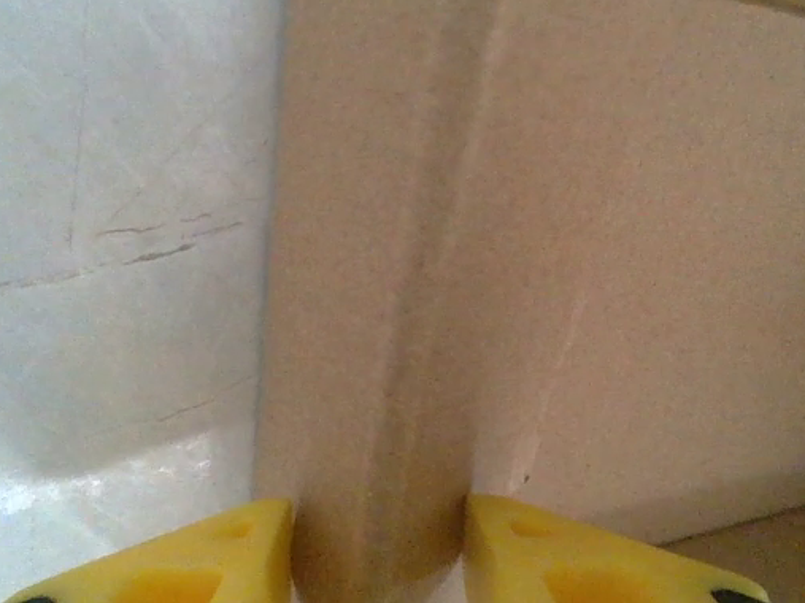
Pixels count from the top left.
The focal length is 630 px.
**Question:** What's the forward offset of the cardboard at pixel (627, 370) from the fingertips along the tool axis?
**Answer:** 5.4 centimeters in the pointing direction.

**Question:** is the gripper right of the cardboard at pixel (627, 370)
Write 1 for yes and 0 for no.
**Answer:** 0

